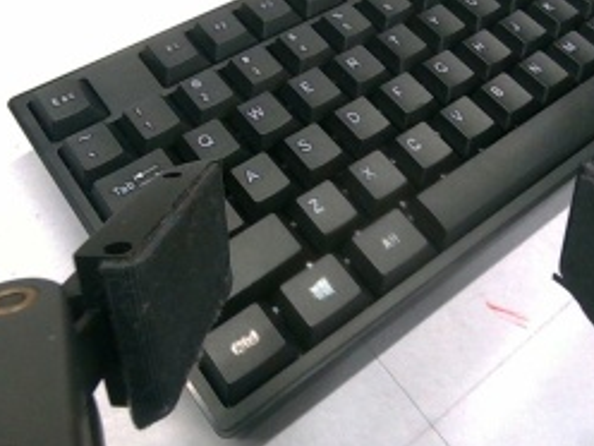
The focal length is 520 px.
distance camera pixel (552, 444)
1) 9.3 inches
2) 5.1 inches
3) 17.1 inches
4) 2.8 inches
2) 5.1 inches
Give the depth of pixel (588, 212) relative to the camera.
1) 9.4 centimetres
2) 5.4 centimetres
1) 9.4 centimetres
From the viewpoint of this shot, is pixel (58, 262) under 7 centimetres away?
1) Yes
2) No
2) No
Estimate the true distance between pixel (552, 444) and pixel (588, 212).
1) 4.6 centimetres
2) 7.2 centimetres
2) 7.2 centimetres
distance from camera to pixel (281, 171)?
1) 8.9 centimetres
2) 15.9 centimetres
2) 15.9 centimetres
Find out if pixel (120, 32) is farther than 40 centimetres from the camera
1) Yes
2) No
2) No
